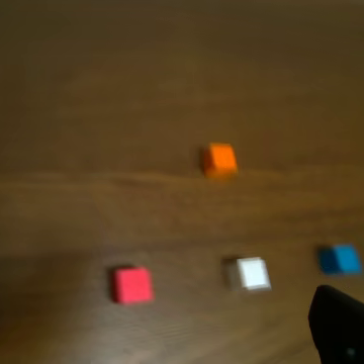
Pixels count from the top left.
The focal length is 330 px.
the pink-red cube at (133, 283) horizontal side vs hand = left
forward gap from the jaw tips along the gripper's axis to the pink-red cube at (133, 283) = 0.138 m
